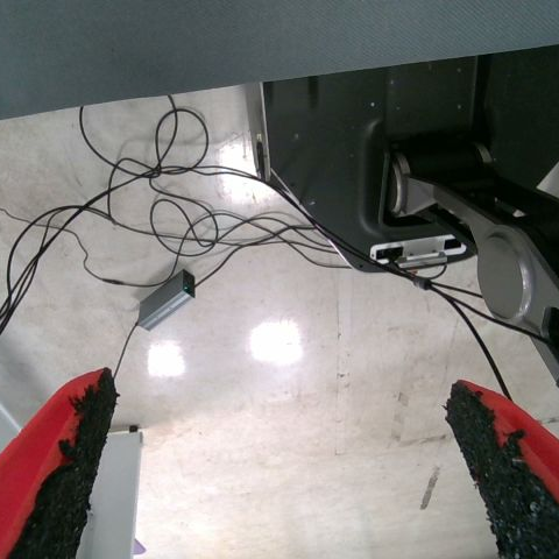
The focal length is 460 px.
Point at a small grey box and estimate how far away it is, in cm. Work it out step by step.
Position in the image: (177, 290)
Opposite edges: (137, 321), (194, 278)
Size in the image = sqrt((194 - 137)^2 + (321 - 278)^2) = 71 px
Actual size ≈ 23.1 cm
Distance = focal length * actual size / size in the image = 460 * 23.1 / 71 = 149.7 cm
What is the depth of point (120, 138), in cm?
112.4
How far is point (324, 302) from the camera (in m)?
1.579
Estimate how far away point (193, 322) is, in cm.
160.4
